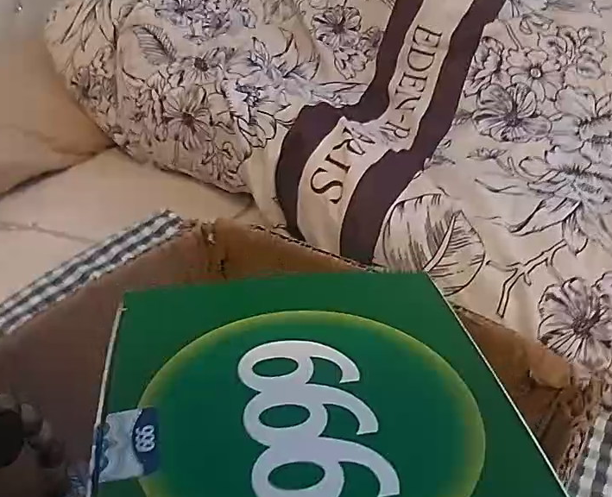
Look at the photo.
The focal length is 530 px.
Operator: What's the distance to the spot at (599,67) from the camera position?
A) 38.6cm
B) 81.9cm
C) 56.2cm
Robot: C)
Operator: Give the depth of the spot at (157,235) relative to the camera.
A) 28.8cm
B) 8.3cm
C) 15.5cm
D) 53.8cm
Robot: D)
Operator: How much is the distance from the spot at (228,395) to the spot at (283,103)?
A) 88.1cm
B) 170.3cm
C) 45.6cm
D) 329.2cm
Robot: C)
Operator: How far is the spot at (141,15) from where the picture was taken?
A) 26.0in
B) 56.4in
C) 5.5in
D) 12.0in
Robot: A)
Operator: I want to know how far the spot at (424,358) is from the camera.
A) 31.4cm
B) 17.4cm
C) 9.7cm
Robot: C)
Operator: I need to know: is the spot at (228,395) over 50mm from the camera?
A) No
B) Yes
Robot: B)
